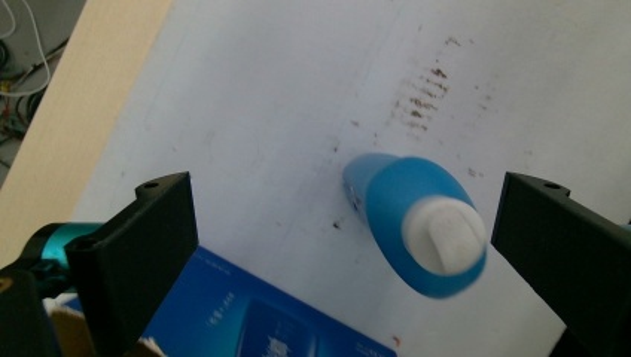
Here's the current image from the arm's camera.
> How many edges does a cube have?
A cube has 12 edges.
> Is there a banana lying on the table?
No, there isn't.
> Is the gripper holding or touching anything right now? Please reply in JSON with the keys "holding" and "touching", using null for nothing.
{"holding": null, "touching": null}
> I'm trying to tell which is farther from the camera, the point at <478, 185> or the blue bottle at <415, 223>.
the point at <478, 185>
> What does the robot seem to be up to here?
Reaching to grasp a bottle
